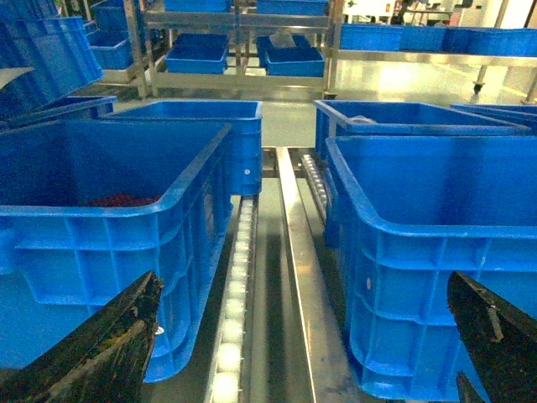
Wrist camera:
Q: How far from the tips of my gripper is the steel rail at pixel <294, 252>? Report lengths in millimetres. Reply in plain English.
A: The distance from the fingertips to the steel rail at pixel <294, 252> is 407 millimetres.
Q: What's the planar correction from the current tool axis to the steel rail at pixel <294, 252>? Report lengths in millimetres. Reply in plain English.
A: The sideways and vertical offset from the gripper's axis to the steel rail at pixel <294, 252> is 18 millimetres right and 241 millimetres down.
